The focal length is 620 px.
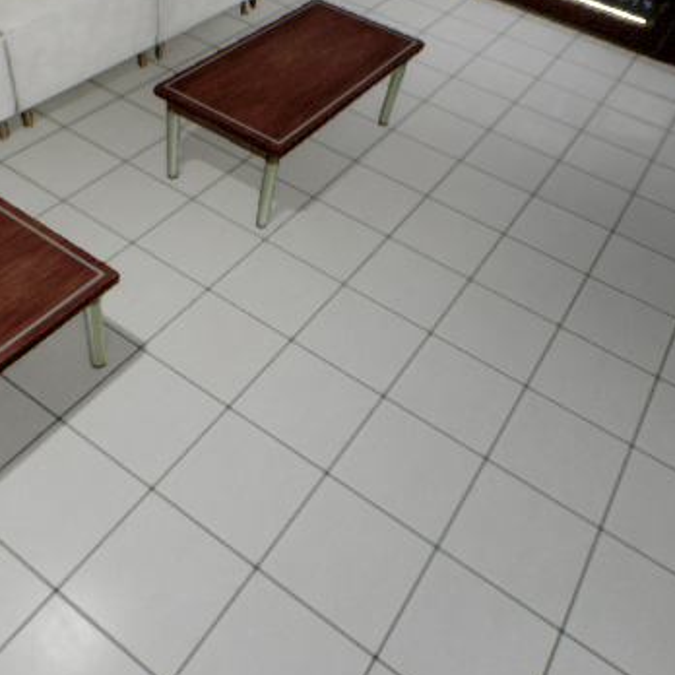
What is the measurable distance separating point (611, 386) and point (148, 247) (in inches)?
93.7

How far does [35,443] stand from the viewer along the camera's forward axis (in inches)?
90.1

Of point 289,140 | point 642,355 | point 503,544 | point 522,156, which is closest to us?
point 503,544

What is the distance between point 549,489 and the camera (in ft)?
9.00

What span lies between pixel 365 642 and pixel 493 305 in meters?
1.91

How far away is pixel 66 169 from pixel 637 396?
3.20 meters

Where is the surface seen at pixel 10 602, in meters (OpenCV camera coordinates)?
(-1.11, 0.90, 1.90)

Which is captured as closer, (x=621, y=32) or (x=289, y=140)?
(x=289, y=140)

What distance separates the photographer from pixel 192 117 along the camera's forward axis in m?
3.20

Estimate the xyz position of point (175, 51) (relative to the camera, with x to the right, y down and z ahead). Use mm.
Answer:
(-1202, -2067, 4501)

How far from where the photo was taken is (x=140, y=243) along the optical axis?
315 centimetres

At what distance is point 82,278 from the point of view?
220 centimetres

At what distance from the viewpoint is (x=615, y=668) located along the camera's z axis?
231 centimetres

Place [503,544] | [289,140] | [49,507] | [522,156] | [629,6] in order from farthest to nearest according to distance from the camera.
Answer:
[629,6] > [522,156] > [289,140] > [503,544] > [49,507]

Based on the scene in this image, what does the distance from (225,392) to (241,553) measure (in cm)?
73

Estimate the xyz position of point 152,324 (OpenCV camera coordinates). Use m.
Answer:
(-0.88, -0.06, 2.82)

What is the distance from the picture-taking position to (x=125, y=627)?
1.95 meters

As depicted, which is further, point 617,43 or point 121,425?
point 617,43

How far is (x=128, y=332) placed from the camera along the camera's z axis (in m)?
2.76

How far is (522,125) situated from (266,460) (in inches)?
133

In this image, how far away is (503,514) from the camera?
261 centimetres

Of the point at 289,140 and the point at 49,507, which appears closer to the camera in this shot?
the point at 49,507

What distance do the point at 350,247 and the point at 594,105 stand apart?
2.74 meters
